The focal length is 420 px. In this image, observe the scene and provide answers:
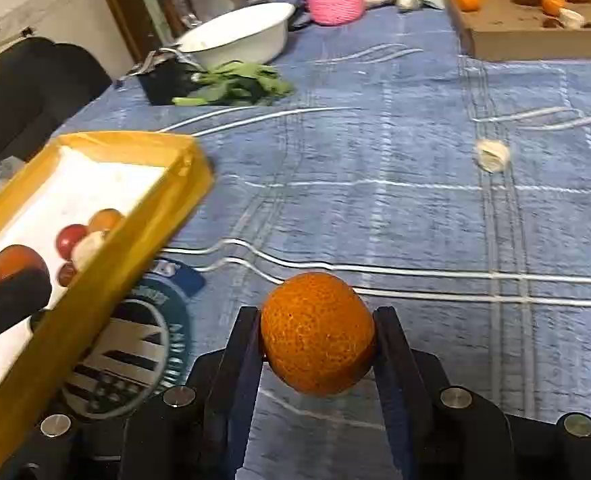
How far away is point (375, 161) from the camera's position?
11.22 inches

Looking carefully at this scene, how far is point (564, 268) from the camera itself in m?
0.187

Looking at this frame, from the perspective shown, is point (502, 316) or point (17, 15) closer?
point (502, 316)

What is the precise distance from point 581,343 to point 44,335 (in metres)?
0.284

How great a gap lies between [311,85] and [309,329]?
1.116ft

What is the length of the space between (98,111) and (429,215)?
0.478 meters

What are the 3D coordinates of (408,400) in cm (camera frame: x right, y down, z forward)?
(2.2, 3.2, 7.7)

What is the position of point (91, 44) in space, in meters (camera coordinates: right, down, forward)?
(-0.822, -0.758, 1.376)

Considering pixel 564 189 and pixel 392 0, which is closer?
pixel 564 189

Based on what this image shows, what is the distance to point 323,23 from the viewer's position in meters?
0.515

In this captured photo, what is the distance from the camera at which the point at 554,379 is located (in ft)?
0.498

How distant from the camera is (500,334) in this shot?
176 millimetres

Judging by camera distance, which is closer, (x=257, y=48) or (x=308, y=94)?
(x=308, y=94)

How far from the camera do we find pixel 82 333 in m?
0.230

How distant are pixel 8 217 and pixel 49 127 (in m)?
0.868

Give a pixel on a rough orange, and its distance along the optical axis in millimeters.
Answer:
(317, 342), 100 millimeters

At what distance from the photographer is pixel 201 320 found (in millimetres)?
233

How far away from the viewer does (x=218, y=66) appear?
0.444 m

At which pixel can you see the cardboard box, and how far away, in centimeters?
[578, 43], 30.1 centimeters
